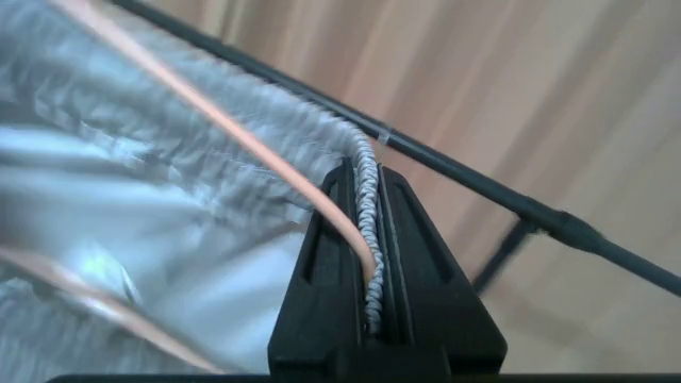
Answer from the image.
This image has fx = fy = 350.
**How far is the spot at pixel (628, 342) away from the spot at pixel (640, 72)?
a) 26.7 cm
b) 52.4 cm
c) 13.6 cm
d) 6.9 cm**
b)

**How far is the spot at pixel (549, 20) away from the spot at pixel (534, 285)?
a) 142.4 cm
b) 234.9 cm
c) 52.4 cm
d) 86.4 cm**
c)

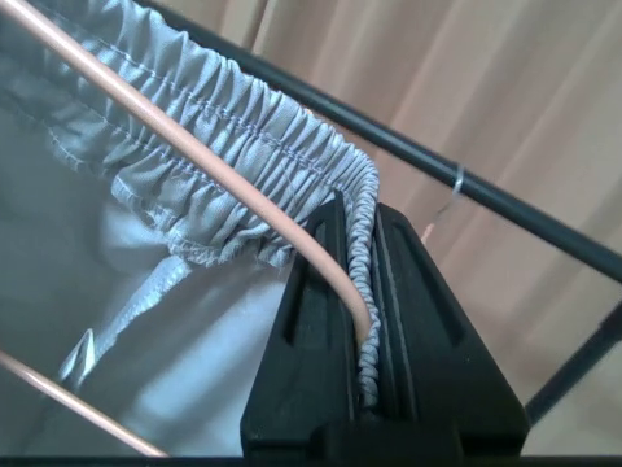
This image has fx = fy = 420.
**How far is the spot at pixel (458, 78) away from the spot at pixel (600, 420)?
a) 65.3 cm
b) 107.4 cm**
a)

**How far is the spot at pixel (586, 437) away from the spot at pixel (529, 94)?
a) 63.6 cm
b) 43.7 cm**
a)

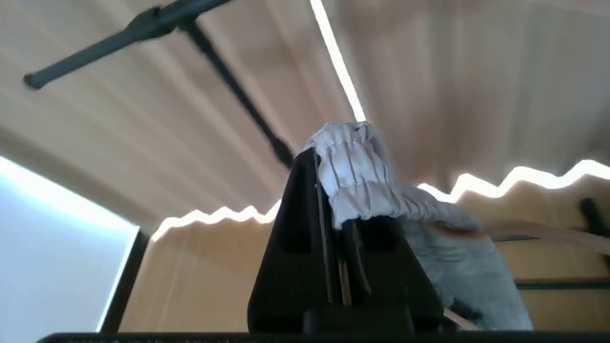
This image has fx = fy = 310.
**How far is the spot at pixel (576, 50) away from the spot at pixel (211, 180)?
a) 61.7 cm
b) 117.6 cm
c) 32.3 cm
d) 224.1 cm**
b)

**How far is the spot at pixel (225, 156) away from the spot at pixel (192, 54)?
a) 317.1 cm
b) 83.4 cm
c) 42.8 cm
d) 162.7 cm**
c)

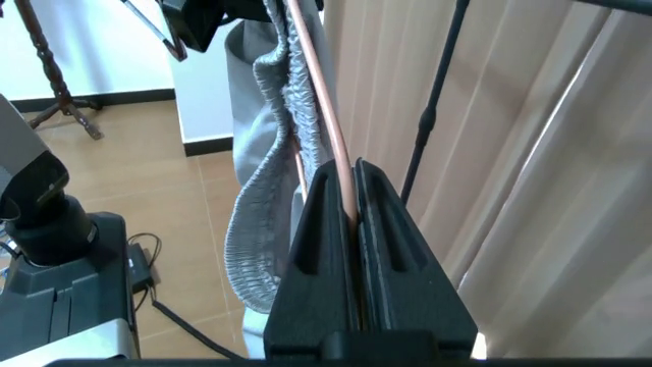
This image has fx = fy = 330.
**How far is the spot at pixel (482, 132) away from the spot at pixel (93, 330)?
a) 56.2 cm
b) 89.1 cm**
b)

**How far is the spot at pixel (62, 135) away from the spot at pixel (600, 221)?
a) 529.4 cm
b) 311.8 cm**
b)

